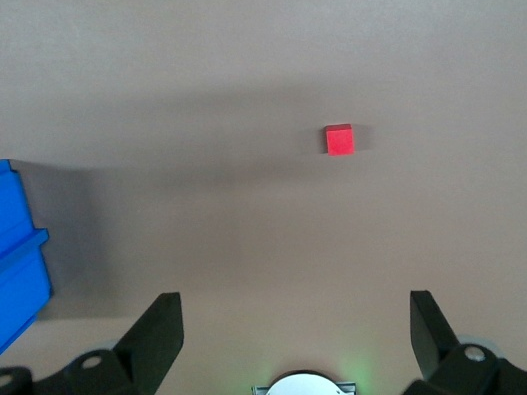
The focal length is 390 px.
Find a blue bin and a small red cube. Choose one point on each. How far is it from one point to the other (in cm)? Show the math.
Blue bin: at (25, 287), depth ≈ 57.2 cm
Small red cube: at (341, 144), depth ≈ 52.7 cm
Difference across the image ≈ 51.4 cm
Depth difference = 57.2 - 52.7 = 4.5 cm
Straight-line distance = sqrt(difference across the image^2 + depth difference^2) = sqrt(51.4^2 + 4.5^2) = 51.6 cm
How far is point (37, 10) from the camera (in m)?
0.507
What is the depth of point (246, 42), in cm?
52.0
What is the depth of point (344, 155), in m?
0.567
